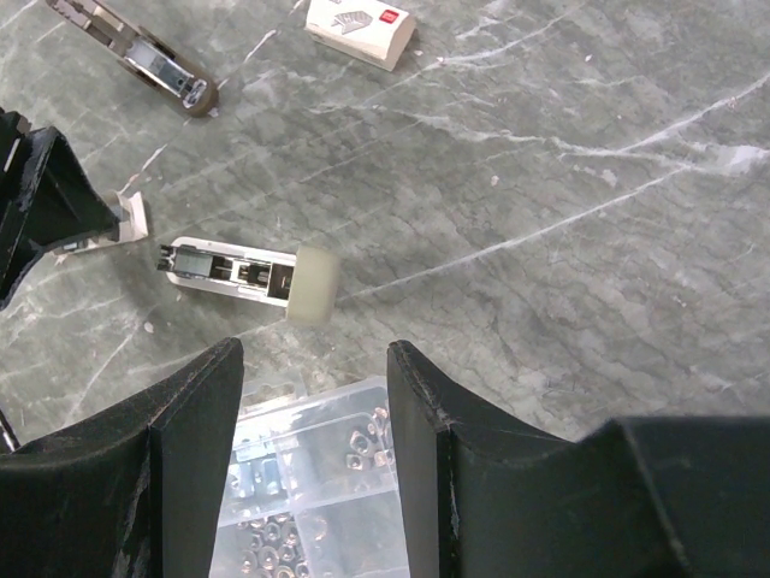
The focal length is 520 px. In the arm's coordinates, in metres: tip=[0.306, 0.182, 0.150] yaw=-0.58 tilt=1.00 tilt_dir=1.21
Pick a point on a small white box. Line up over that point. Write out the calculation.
Small white box: at (361, 27)
Spot straight below the gripper: (408, 343)
Offset right in the picture ~ -0.018 m
Offset up in the picture ~ 0.169 m
Picture right, in the arm's axes = (cos(yaw), sin(yaw)) = (cos(-0.58), sin(-0.58)) = (0.836, -0.548)
Picture up, in the arm's axes = (-sin(yaw), cos(yaw)) = (0.548, 0.836)
Move = offset right * picture right + offset up * picture up = -0.018 * (0.836, -0.548) + 0.169 * (0.548, 0.836) = (0.078, 0.151) m
New position = tip + move = (0.306, 0.182) + (0.078, 0.151) = (0.384, 0.333) m
Length of the move = sqrt(0.078**2 + 0.151**2) = 0.170 m
Lined up to begin with (within 0.02 m)? 0.170 >= 0.02, so no
